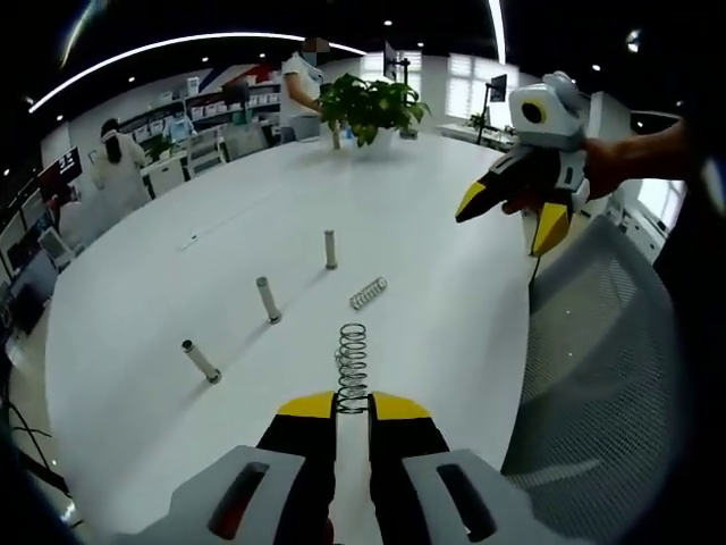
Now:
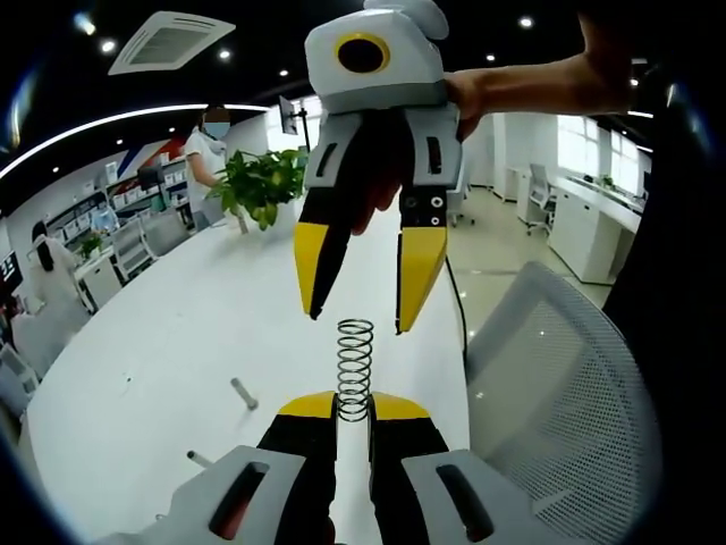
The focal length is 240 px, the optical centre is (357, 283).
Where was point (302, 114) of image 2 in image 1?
[404, 63]
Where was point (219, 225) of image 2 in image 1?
[308, 141]
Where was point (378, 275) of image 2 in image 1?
hidden
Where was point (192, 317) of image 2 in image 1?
[276, 197]
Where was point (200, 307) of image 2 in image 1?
[286, 191]
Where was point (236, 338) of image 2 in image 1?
[322, 217]
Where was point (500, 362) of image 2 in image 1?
[563, 297]
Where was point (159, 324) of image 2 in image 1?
[238, 199]
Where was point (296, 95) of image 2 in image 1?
[397, 47]
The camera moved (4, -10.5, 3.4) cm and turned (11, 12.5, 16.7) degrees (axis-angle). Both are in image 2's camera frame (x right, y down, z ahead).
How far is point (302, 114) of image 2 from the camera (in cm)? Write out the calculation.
In image 1: (404, 63)
Lens distortion: too large to triangulate
Estimated depth ≈ 172.1 cm
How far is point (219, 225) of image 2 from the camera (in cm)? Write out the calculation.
In image 1: (308, 141)
Lens distortion: too large to triangulate
Estimated depth ≈ 113.8 cm
